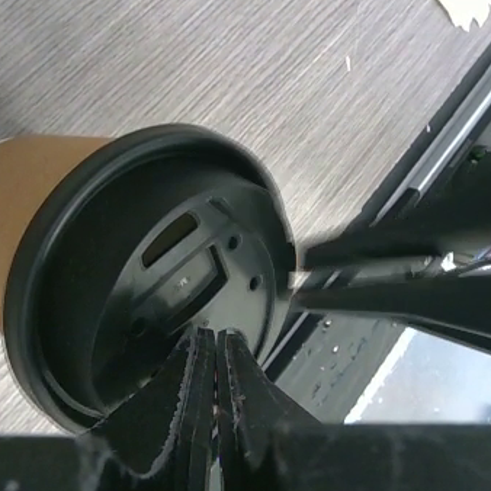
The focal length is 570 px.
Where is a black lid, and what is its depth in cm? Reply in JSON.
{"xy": [161, 236], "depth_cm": 12.9}
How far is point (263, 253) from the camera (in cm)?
15.7
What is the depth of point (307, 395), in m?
0.407
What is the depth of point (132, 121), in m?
0.240
